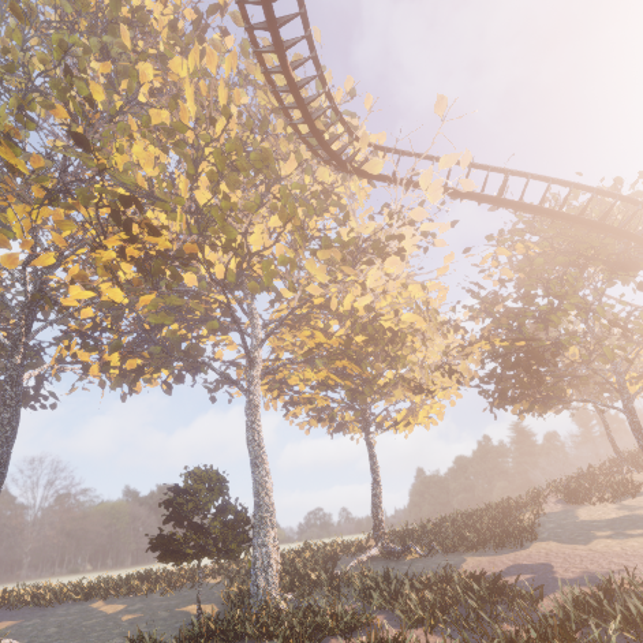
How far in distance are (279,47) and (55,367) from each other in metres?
22.3

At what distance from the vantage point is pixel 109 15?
24.9 m

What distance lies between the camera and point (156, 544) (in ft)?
60.4

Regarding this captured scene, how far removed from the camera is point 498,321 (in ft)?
86.6

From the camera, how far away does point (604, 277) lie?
25.5 m

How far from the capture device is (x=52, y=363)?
2705 centimetres

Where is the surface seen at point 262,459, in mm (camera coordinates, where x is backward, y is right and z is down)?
(-22676, -3170, 7272)

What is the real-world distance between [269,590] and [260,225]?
57.7 feet

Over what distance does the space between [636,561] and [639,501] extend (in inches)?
482

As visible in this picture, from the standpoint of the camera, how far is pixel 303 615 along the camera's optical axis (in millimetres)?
16968

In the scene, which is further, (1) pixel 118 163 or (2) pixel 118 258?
(2) pixel 118 258

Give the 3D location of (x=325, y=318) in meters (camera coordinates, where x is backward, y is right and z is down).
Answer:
(-33.84, 0.18, -0.19)

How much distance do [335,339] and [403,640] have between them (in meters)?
16.7

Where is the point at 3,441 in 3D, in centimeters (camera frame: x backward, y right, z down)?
(-2008, -1556, 586)

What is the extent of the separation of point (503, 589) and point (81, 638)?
17628 millimetres

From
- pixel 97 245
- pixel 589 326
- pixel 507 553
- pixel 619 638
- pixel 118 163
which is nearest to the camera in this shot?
pixel 619 638

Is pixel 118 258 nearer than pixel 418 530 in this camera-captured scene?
Yes

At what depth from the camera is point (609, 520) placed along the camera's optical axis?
2722 centimetres

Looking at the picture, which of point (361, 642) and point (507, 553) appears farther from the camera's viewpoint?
point (507, 553)

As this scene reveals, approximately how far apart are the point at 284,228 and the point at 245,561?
20.6m

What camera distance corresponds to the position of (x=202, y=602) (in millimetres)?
21581

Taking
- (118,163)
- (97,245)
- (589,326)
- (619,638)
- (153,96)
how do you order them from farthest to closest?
(153,96) → (589,326) → (97,245) → (118,163) → (619,638)

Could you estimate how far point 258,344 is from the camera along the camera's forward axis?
26.3 meters
